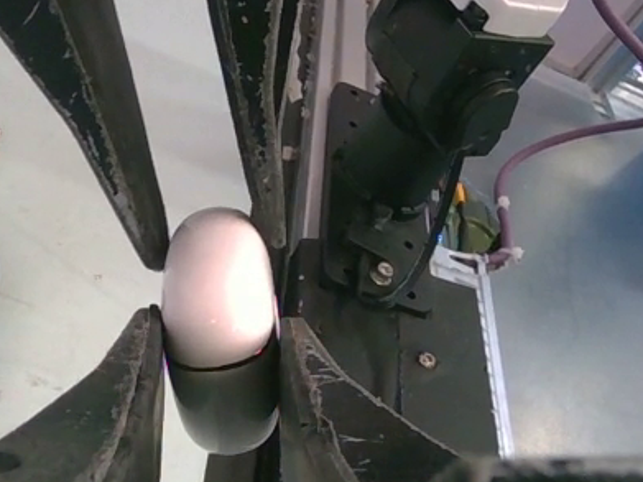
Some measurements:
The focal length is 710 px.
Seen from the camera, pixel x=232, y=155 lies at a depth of 445 mm.
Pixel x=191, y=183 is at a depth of 412 mm.
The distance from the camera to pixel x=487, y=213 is 514 mm.
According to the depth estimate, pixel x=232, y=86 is 137 mm from the camera.
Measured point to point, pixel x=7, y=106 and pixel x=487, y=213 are 326 mm apart.
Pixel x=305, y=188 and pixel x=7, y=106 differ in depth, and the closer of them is pixel x=7, y=106.
